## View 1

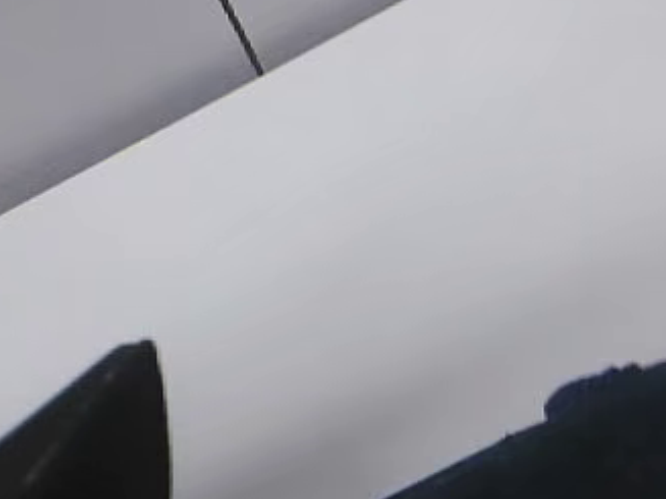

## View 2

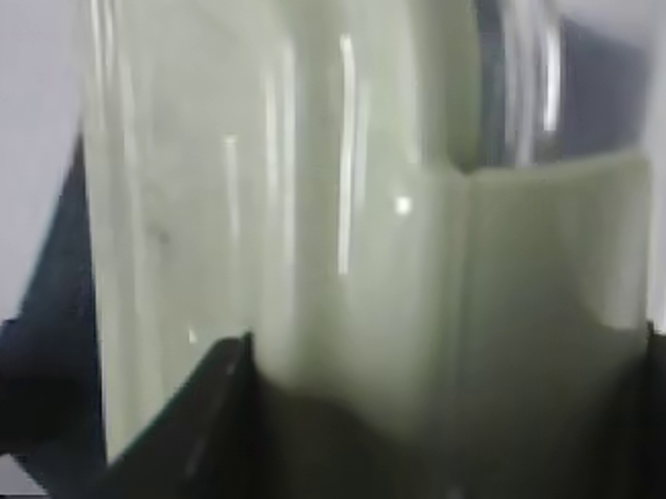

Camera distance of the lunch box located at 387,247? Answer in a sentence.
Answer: The lunch box located at 387,247 sits 9.8 cm from the camera.
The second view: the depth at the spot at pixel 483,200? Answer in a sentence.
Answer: The spot at pixel 483,200 appears at a camera distance of 9.3 cm.
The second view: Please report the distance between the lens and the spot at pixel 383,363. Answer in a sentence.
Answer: Measured from the camera, the spot at pixel 383,363 is 10.0 cm away.
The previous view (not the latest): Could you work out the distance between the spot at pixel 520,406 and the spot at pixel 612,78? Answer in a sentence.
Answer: Measured point to point, the spot at pixel 520,406 and the spot at pixel 612,78 are 19.7 cm apart.
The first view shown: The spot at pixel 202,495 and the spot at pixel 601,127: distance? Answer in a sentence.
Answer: distance from the spot at pixel 202,495 to the spot at pixel 601,127 is roughly 25.3 cm
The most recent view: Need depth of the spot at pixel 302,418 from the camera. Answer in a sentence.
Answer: The camera sees the spot at pixel 302,418 at a depth of 10.9 cm.
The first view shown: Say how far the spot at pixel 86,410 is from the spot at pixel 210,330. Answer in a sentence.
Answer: The spot at pixel 210,330 lies at a distance from the spot at pixel 86,410 of about 39.6 cm.
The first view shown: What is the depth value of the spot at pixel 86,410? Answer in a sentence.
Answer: In camera coordinates, the spot at pixel 86,410 has a depth of 10.1 cm.
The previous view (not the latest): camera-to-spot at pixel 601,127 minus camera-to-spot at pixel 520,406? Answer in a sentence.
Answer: From the viewpoint, the spot at pixel 601,127 is farther than the spot at pixel 520,406 by approximately 8.3 cm.
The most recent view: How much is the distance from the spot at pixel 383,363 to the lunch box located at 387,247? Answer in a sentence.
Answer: The 3D distance between the spot at pixel 383,363 and the lunch box located at 387,247 comes to 1.2 cm.
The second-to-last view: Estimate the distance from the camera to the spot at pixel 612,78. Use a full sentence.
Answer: The camera's distance to the spot at pixel 612,78 comes out to 50.5 cm.
